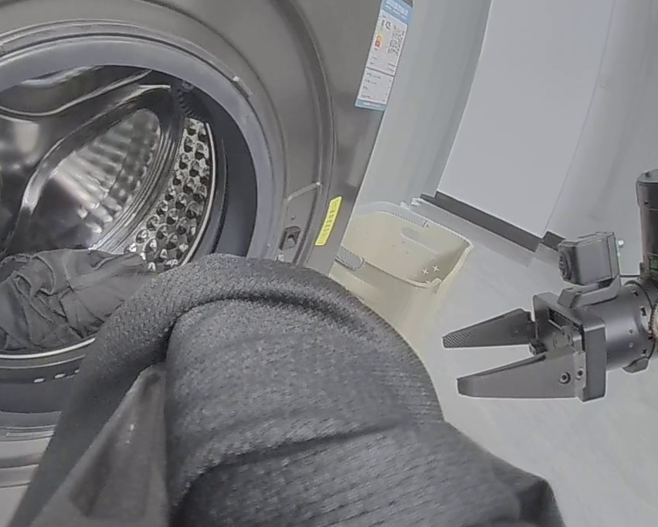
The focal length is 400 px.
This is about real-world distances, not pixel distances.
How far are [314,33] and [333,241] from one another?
236 mm

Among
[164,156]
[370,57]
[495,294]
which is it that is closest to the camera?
[370,57]

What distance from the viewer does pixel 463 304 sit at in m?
1.522

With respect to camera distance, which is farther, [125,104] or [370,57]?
[125,104]

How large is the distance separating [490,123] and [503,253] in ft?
2.525

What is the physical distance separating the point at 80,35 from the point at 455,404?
3.528 feet

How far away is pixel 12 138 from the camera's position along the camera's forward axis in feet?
1.125

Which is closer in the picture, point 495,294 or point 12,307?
point 12,307

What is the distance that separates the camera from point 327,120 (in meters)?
0.340

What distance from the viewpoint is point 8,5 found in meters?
0.111

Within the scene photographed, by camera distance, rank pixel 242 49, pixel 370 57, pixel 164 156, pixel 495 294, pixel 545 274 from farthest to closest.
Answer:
pixel 545 274, pixel 495 294, pixel 164 156, pixel 370 57, pixel 242 49

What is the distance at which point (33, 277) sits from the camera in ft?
1.088

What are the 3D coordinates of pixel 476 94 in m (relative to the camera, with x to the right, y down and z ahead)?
(0.939, -0.951, 2.344)

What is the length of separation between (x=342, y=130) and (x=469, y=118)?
2332mm

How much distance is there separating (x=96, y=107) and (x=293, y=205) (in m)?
0.294

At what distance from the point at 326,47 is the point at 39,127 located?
1.134 feet

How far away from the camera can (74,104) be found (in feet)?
1.273

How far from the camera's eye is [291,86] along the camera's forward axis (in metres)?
0.286

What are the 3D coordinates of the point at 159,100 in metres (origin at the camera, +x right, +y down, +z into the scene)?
(-0.235, -0.231, 0.504)

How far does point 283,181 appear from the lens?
0.344 metres

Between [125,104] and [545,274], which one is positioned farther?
[545,274]

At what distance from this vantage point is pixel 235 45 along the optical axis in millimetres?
226

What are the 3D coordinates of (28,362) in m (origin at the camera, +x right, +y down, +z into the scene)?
(-0.261, 0.108, 0.302)
